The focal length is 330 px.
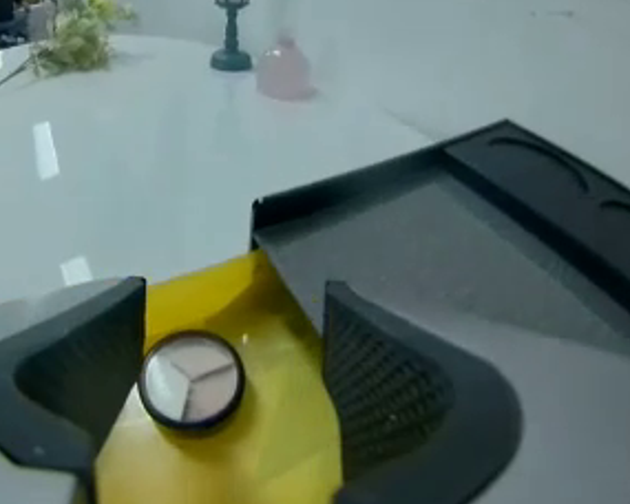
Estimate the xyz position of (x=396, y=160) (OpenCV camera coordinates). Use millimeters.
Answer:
(51, -53, 200)

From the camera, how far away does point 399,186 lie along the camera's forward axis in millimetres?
210

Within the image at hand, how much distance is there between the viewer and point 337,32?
41.5cm

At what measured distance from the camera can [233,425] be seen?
0.165 metres

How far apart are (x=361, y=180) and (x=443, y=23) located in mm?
273

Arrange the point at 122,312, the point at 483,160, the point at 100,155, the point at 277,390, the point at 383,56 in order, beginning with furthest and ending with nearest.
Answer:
the point at 383,56
the point at 100,155
the point at 483,160
the point at 277,390
the point at 122,312

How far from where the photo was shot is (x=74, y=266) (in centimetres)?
19.9

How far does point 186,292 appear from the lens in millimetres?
167

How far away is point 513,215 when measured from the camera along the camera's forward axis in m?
0.205

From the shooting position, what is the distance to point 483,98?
0.335 m

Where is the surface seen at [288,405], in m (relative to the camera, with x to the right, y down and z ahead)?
(-0.011, 0.078, 0.177)

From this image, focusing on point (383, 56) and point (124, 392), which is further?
point (383, 56)

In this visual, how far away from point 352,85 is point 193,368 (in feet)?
1.394

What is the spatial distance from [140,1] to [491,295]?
133.6cm

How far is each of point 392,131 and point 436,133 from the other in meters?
0.056

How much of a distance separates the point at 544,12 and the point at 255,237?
340 mm

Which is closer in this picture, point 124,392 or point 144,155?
point 124,392

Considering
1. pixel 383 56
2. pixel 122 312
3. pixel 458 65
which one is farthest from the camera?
pixel 383 56

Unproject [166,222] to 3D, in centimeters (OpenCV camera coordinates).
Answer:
(-11.3, -1.8, 24.4)

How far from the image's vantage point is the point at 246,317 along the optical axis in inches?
7.94

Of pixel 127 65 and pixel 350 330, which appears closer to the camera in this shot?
pixel 350 330

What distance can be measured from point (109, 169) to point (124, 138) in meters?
0.058

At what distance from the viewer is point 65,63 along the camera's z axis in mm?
381
